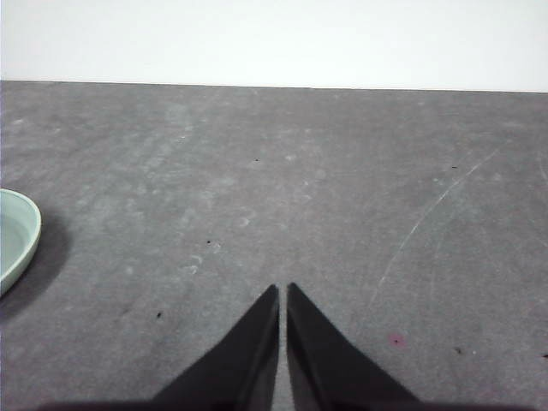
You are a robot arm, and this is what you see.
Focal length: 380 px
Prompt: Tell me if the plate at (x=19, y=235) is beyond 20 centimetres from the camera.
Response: yes

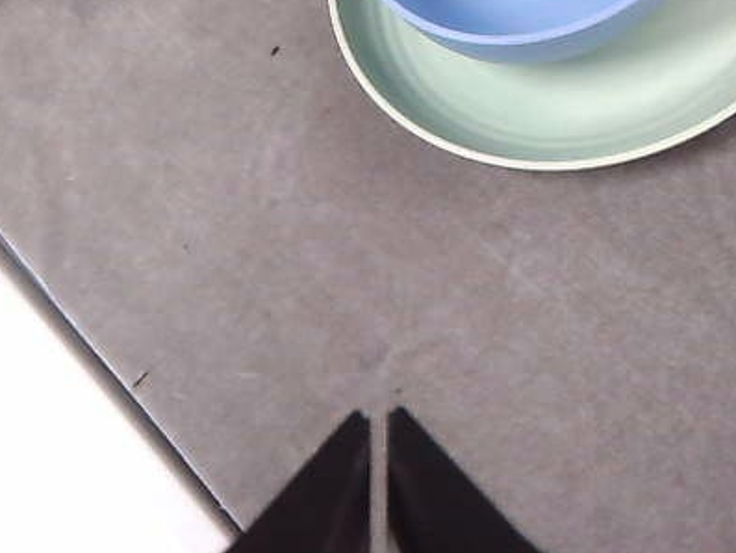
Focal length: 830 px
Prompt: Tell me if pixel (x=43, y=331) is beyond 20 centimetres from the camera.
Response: yes

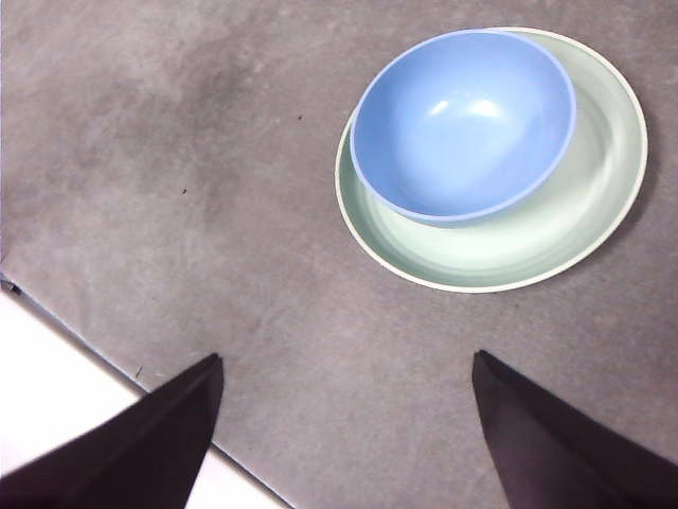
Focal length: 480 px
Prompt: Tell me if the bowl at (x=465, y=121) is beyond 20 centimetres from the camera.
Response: yes

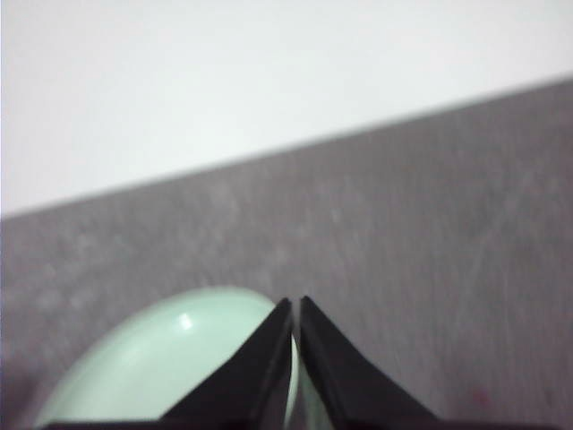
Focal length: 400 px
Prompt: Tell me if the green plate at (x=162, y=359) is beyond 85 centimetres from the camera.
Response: no

